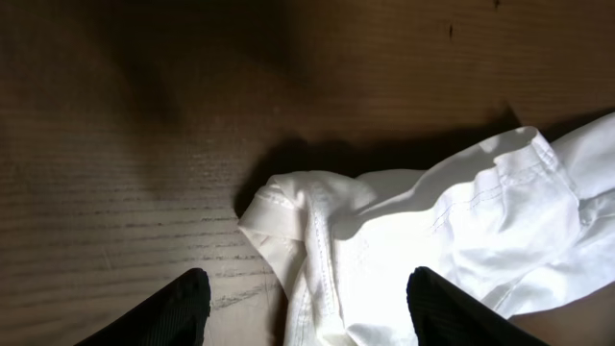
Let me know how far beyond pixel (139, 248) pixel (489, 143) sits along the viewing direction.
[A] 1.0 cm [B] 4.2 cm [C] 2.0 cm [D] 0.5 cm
[B]

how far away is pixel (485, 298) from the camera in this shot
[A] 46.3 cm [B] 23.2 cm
[B]

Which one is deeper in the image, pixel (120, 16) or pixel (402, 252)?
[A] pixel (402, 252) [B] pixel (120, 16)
[A]

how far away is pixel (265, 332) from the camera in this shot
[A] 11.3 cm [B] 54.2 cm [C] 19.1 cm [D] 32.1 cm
[C]

